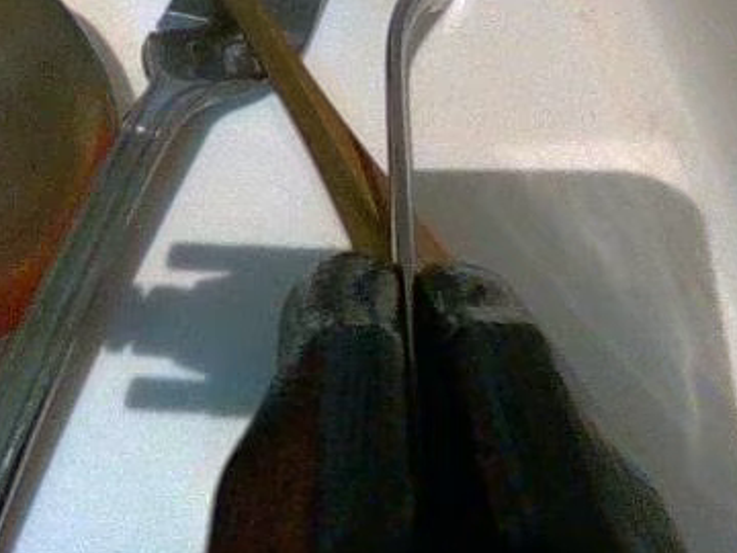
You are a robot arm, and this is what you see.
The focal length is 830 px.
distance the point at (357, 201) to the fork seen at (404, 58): 24 mm
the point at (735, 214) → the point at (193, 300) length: 73 mm
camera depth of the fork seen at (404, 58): 119 mm
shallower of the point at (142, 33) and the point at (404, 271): The point at (404, 271)
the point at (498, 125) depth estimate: 116 mm
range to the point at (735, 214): 111 mm
